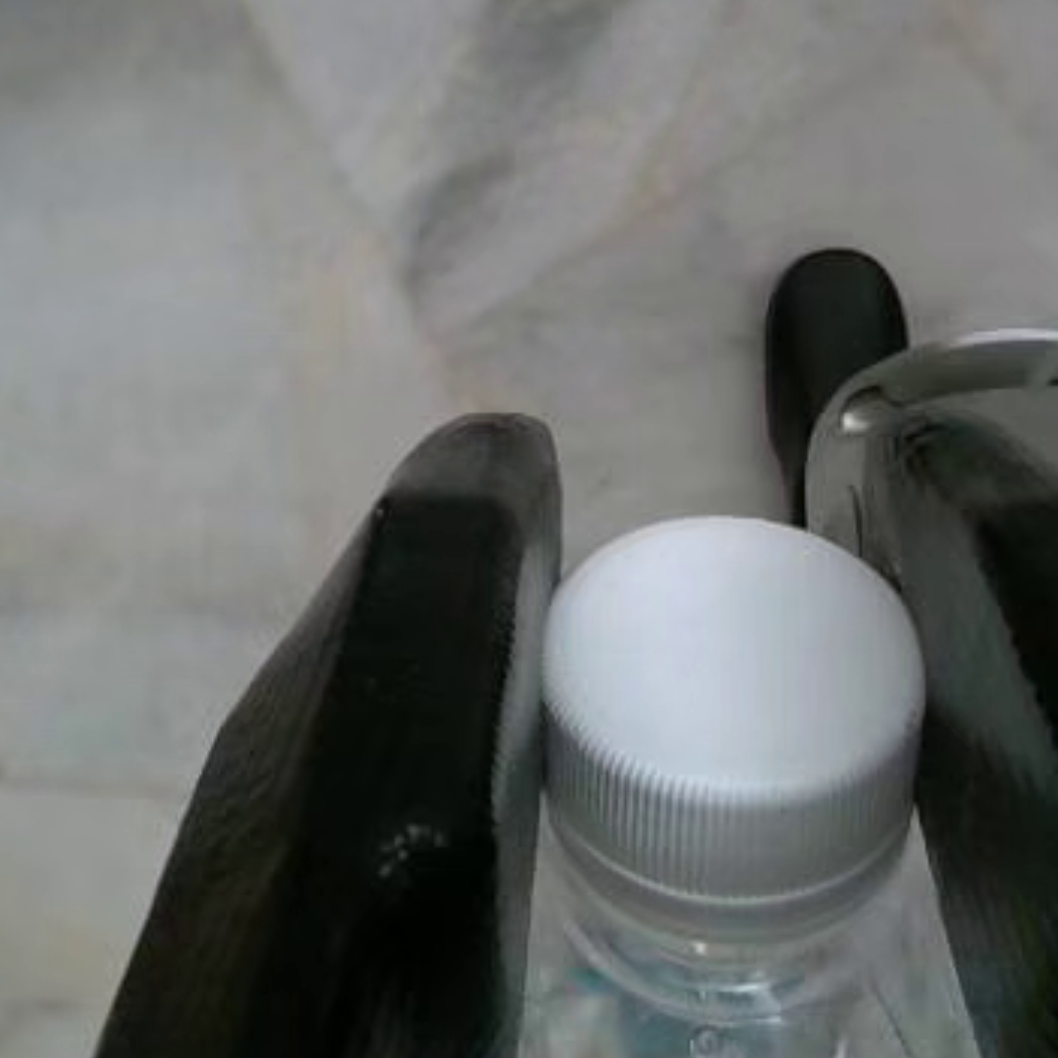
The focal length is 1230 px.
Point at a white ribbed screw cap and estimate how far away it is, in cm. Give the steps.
Position in the image: (736, 688)
Opposite edges: (735, 519), (735, 929)
Size in pixels = 929 - 519 = 410 px
Actual size ≈ 3.0 cm
Depth = focal length × actual size / size in pixels = 1230 × 3.0 / 410 = 9.0 cm
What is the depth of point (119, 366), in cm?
66.1
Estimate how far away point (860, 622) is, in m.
0.09
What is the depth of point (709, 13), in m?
0.63
